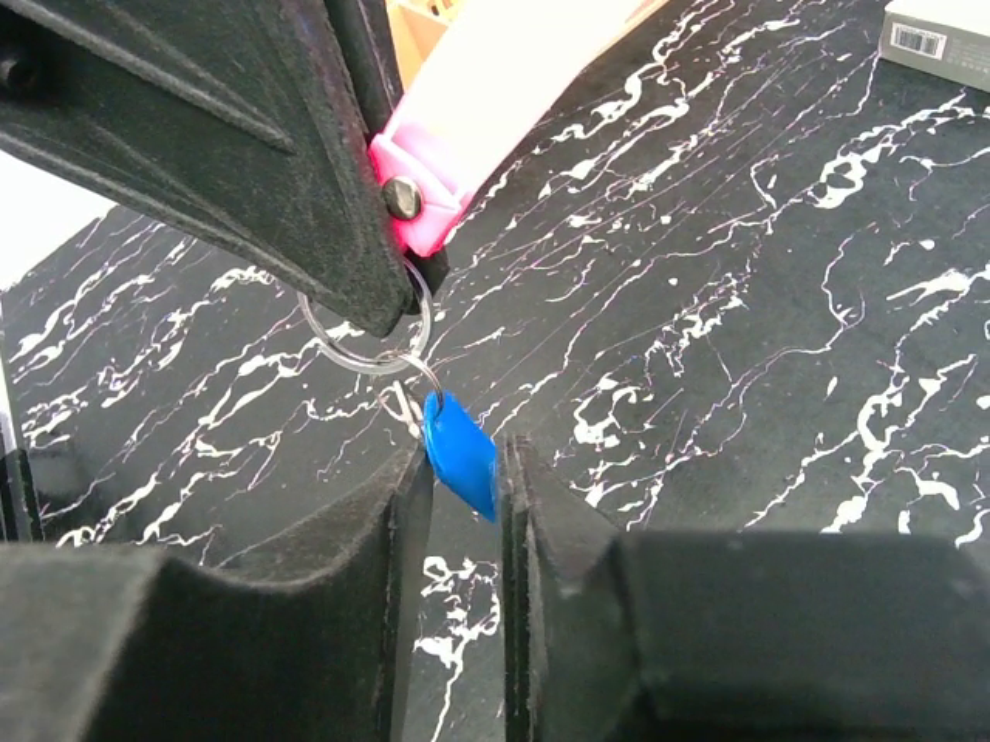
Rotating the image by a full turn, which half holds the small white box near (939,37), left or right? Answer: Right.
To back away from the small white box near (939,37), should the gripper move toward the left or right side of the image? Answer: Left.
